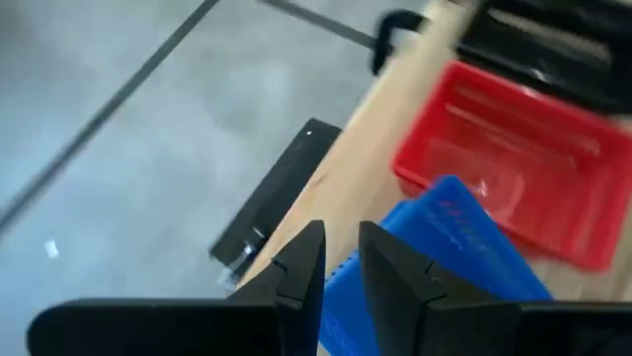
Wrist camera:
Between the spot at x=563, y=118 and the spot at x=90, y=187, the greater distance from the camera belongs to the spot at x=90, y=187.
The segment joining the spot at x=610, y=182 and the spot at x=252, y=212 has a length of 0.689 meters.
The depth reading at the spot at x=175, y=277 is 1.225 meters.
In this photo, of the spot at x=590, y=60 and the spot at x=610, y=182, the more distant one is the spot at x=590, y=60.
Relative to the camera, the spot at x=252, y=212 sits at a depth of 0.806 meters.
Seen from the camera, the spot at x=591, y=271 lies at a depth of 0.217 meters.
